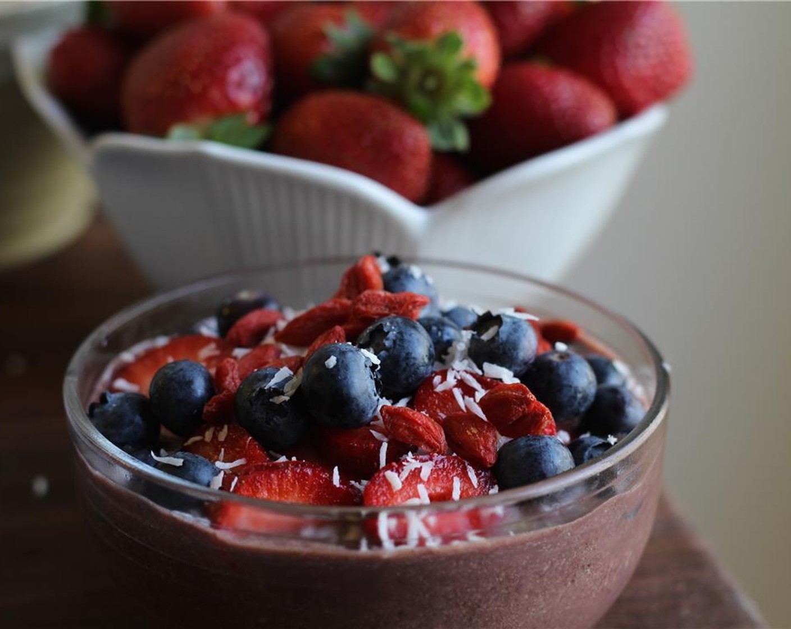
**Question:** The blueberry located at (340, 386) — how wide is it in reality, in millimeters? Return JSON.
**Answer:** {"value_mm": 14}

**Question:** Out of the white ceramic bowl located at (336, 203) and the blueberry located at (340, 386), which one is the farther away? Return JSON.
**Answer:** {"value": "white ceramic bowl"}

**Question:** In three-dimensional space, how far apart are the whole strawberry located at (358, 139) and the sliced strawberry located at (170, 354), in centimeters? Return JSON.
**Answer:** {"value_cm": 11.1}

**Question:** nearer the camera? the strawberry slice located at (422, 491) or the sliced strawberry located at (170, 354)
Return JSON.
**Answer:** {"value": "strawberry slice"}

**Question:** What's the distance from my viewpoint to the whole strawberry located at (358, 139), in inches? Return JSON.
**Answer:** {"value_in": 15.7}

